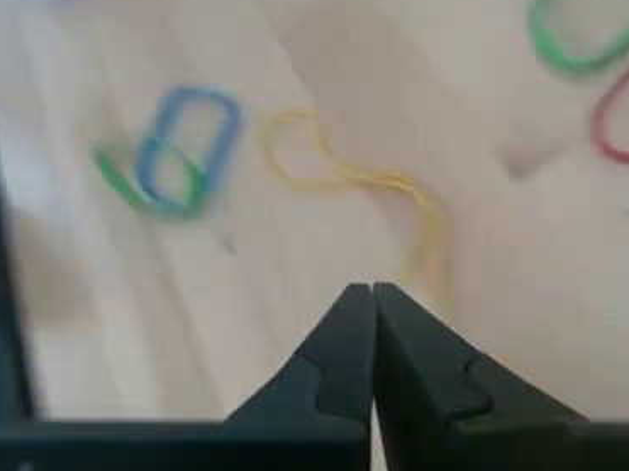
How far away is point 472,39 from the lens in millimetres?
214

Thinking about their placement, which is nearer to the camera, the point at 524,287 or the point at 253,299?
the point at 524,287

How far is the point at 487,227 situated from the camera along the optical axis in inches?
7.55

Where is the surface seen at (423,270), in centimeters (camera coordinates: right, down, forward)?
(3.9, 1.2, 19.8)

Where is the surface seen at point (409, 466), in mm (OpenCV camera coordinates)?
(13, 32, 78)

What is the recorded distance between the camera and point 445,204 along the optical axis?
201 millimetres

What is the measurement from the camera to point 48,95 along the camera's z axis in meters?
0.323

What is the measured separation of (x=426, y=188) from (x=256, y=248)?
0.074 m

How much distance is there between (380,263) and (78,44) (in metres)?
0.238

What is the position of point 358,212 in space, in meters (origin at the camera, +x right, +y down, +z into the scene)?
(0.017, -0.009, 0.215)

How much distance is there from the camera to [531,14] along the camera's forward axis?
0.677 ft

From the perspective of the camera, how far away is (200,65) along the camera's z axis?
0.900 ft

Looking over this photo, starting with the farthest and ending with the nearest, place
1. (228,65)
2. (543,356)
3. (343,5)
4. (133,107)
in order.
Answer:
(133,107), (228,65), (343,5), (543,356)

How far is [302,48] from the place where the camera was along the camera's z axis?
25.0 cm

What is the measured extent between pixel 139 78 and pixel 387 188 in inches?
6.25

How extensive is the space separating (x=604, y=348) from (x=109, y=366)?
0.198 meters

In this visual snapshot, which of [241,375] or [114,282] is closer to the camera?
[241,375]

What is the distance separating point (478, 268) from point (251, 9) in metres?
0.172

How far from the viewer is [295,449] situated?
0.110 feet

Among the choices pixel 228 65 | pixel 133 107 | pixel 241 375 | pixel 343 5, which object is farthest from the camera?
pixel 133 107

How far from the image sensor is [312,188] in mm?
227

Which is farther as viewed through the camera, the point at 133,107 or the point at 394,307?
the point at 133,107

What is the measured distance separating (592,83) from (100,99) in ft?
0.796
